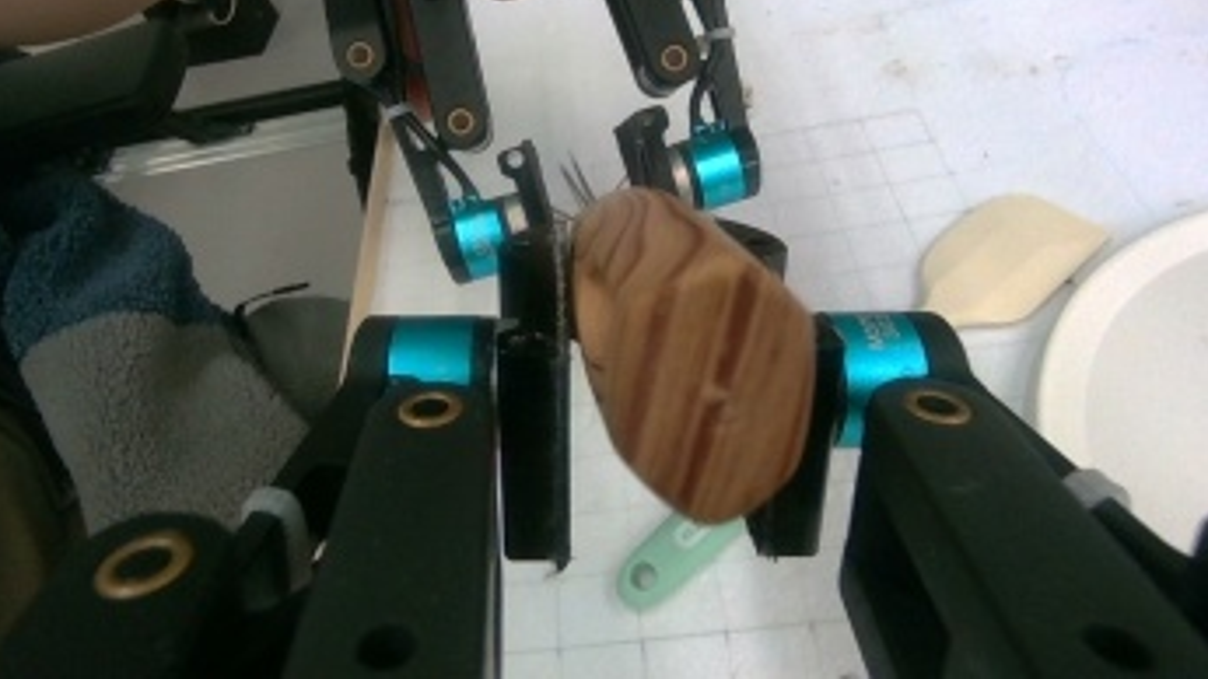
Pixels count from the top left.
Leaving out the nearer of the teal handle at [684, 547] and the wooden handle at [695, 323] to the camera, is the teal handle at [684, 547] the one left?
1: yes
2: no
1
Trimming the image upward from its lower edge, which of the wooden handle at [695, 323] or the teal handle at [684, 547] is the last to be trimmed off?
1: the wooden handle
2: the teal handle
1
